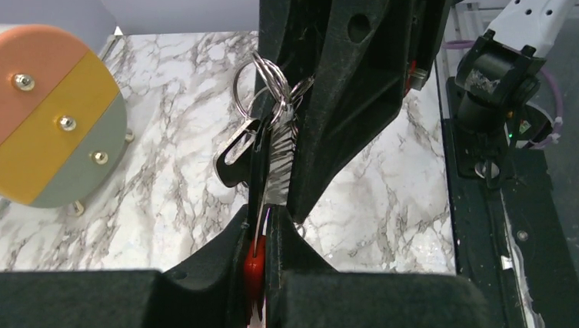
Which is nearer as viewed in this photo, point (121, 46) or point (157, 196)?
point (157, 196)

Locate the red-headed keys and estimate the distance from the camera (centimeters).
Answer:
(277,158), 14.3 centimeters

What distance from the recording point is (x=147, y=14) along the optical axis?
0.801 metres

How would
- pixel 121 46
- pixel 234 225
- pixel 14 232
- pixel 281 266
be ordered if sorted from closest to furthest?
pixel 281 266 → pixel 234 225 → pixel 14 232 → pixel 121 46

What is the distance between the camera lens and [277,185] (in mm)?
143

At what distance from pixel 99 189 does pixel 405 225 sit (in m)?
0.484

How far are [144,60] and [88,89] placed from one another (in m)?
0.283

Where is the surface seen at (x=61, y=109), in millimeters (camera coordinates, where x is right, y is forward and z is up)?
(-310, 440, 74)

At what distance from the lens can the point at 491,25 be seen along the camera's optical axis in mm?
405

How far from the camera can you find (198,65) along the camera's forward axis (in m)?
0.696

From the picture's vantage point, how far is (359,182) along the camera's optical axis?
490mm

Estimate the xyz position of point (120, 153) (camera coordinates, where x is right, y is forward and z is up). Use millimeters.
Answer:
(-302, 583, 18)

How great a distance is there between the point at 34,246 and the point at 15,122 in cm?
21.6

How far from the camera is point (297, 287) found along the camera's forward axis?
0.106 ft

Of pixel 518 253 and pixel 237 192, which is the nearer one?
pixel 518 253

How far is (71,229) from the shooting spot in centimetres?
50.6

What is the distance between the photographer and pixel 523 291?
381 mm

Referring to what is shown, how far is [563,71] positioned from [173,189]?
0.660 metres
